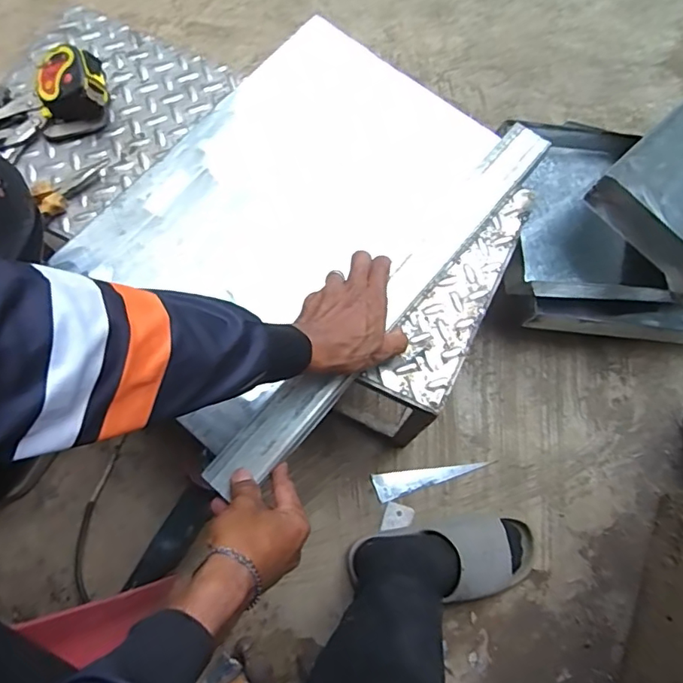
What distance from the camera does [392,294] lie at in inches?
21.77

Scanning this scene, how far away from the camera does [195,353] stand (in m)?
0.341

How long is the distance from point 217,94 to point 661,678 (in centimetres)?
92.2

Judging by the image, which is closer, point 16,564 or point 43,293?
point 43,293

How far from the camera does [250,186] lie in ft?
2.085

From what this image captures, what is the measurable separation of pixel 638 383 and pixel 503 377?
22.3cm

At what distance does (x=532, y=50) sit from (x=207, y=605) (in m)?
1.178

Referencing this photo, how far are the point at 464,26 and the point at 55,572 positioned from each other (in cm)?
126.6

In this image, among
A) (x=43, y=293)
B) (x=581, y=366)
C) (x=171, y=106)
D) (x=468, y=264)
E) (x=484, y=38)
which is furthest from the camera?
(x=484, y=38)

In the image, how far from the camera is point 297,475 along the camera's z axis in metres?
0.822

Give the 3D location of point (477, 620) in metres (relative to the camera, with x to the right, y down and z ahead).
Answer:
(0.198, 0.407, 0.760)

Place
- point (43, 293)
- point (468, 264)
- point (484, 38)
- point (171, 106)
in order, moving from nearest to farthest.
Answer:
point (43, 293), point (468, 264), point (171, 106), point (484, 38)

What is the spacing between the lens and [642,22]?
1099 millimetres

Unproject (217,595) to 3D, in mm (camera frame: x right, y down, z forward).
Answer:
(-86, 175, 360)

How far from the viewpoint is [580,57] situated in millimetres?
1081

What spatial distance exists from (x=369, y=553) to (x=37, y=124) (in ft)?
2.276

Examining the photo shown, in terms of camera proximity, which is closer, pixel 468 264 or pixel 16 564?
pixel 468 264

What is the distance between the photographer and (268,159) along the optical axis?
0.641 meters

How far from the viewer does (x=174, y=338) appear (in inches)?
12.92

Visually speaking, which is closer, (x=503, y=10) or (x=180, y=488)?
(x=180, y=488)

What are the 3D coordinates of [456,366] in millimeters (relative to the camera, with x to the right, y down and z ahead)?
(123, 27, 556)

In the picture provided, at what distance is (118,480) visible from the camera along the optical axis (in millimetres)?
812

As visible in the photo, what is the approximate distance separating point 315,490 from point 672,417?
0.587 meters
